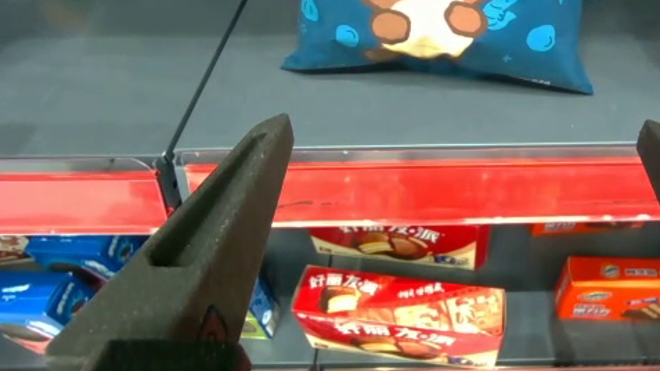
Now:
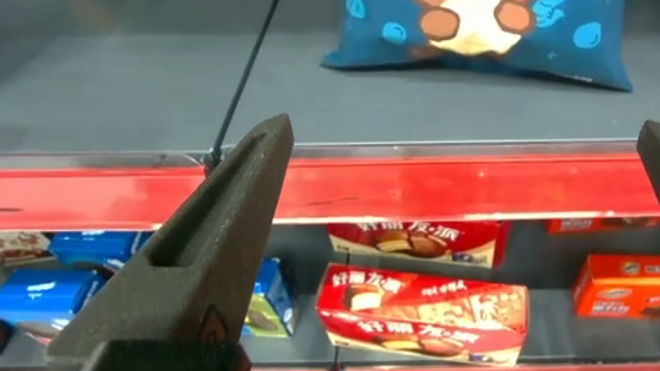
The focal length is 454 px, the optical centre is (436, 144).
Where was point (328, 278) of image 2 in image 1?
[305, 281]
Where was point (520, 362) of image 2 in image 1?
[499, 364]
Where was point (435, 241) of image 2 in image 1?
[416, 243]
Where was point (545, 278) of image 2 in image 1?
[526, 281]
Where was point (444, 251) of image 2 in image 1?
[426, 253]
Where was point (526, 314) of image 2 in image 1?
[503, 317]
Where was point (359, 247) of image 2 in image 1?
[341, 248]
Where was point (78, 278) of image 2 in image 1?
[53, 280]
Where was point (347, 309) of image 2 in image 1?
[324, 311]
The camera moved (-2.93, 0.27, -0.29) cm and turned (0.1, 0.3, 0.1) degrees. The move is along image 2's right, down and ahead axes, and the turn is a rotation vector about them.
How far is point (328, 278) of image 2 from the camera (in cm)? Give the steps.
Match in image 1: (305, 281)
Lens distortion: small
Corrected for the turn = (305, 281) rotated by (-0.1, -0.3, -0.1) degrees = (303, 282)
Parallax in x = 303 - 328 = -25 px
Pixels from centre = 303 - 436 = -133 px
Depth = (focal length × move right - pixels from centre × move ahead) / parallax = (454 × (-2.93) - (-133) × (-0.29)) / (-25) = (-1330.22 - 38.57) / (-25) = -1368.79 / (-25) = 54.8 cm
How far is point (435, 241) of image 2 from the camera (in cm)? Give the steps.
Match in image 1: (416, 243)
Lens distortion: small
Corrected for the turn = (416, 243) rotated by (-0.1, -0.3, -0.1) degrees = (414, 244)
Parallax in x = 414 - 435 = -21 px
Pixels from centre = 414 - 436 = -22 px
Depth = (focal length × move right - pixels from centre × move ahead) / parallax = (454 × (-2.93) - (-22) × (-0.29)) / (-21) = (-1330.22 - 6.38) / (-21) = -1336.6 / (-21) = 63.6 cm
